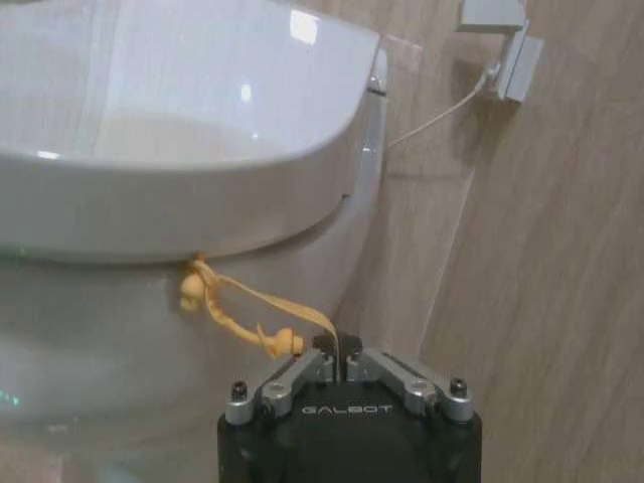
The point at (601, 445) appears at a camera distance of 33 cm.
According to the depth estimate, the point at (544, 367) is 44 cm from the camera.
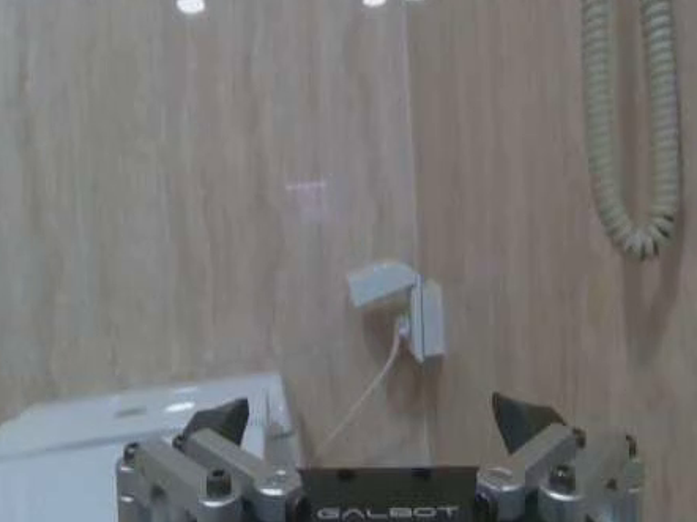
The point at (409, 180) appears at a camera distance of 93 cm.
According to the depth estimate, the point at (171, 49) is 92 cm from the camera.
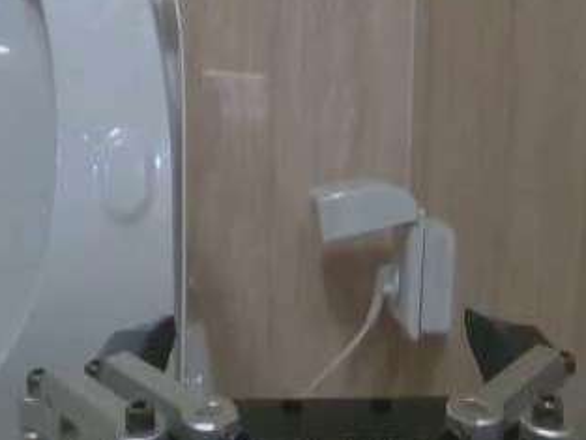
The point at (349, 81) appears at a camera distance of 73 cm.
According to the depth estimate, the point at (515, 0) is 57 cm from the camera.
